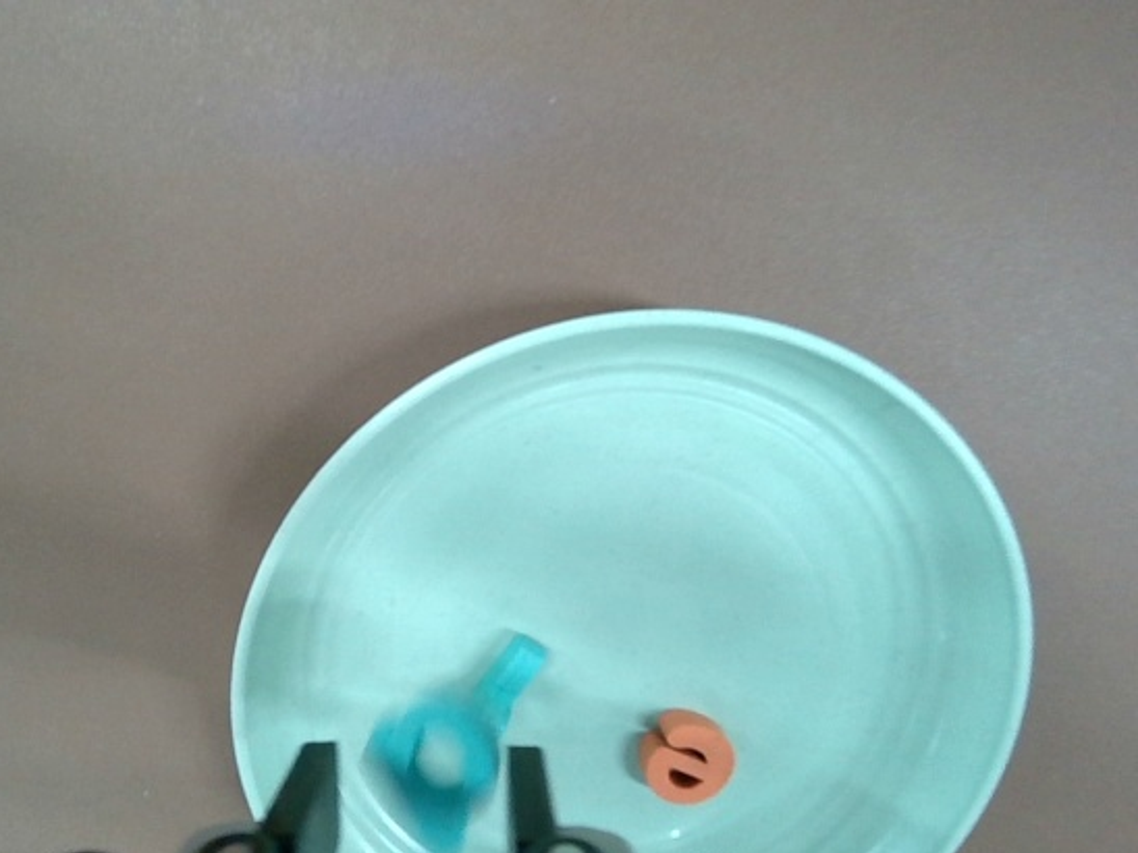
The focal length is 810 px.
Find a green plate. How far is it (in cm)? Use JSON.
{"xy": [738, 530], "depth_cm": 20.9}
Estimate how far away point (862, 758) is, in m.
0.225
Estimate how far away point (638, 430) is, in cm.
19.8
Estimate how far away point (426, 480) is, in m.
0.196
